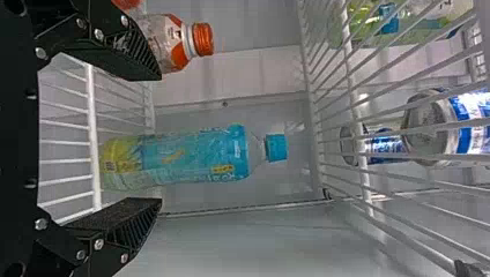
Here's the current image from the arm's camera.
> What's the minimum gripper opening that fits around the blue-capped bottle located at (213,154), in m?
0.054 m
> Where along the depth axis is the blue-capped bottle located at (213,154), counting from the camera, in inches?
10.2 in
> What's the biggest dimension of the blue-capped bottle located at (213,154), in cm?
20.3 cm
